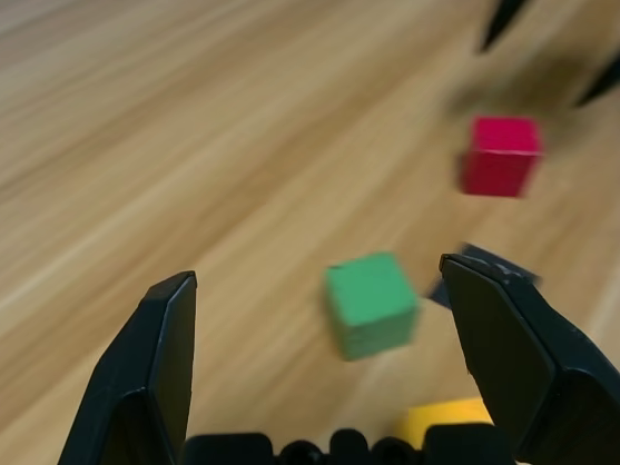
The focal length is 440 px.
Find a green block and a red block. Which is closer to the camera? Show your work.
Green block: at (373, 302), depth: about 22.6 cm
Red block: at (504, 152), depth: about 29.0 cm
Depths: 22.6 < 29.0
Closer to the camera: green block
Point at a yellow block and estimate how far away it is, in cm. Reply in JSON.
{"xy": [468, 411], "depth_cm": 18.5}
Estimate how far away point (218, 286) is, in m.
0.29
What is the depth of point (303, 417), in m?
0.23
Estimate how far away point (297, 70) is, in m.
0.45
